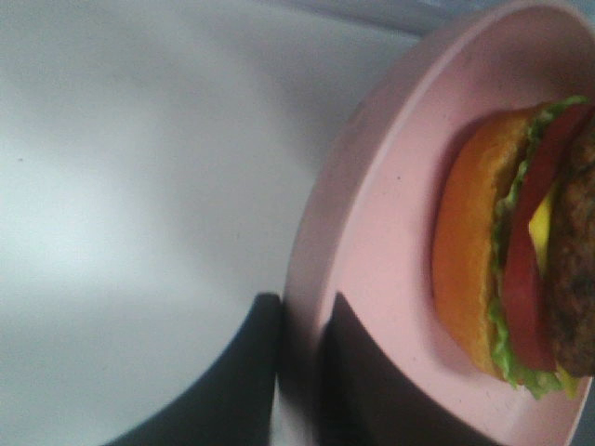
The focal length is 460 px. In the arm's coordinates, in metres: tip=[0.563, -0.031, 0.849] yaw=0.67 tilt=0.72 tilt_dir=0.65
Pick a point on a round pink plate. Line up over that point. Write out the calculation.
Round pink plate: at (372, 233)
Spot straight below the gripper: (122, 208)
Gap right in the image ≈ 0.035 m
Gap up in the image ≈ 0.014 m (measured parallel to the ground, though from here the point appears below the landing spot)
Image right, in the arm's axes = (cos(yaw), sin(yaw)) = (cos(0.67), sin(0.67)) = (0.784, 0.621)
Image up, in the arm's axes = (-sin(yaw), cos(yaw)) = (-0.621, 0.784)
Move = gap right × image right + gap up × image up = 0.035 × (0.784, 0.621) + 0.014 × (-0.621, 0.784) = (0.019, 0.033) m
Target = tip + move = (0.563, -0.031) + (0.019, 0.033) = (0.582, 0.002) m
Length of the move = √(0.019² + 0.033²) = 0.038 m
Lined up before moving (within 0.02 m)? 0.038 ≥ 0.02, so no
